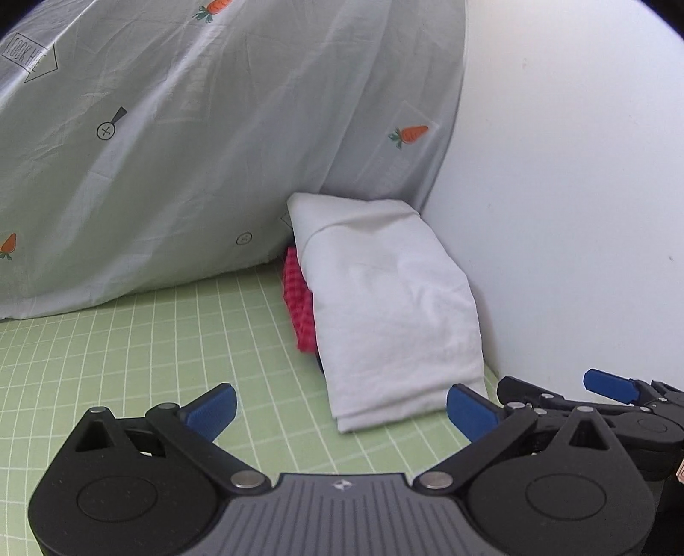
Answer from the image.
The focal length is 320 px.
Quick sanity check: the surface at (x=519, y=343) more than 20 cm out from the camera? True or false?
true

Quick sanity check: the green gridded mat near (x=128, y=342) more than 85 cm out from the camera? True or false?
false

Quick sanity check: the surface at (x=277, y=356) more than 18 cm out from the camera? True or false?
true

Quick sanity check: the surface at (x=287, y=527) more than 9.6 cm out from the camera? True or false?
false

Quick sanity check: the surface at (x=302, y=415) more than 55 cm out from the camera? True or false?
false

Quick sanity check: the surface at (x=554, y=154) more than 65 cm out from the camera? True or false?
false

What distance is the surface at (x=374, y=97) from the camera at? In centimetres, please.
41.5

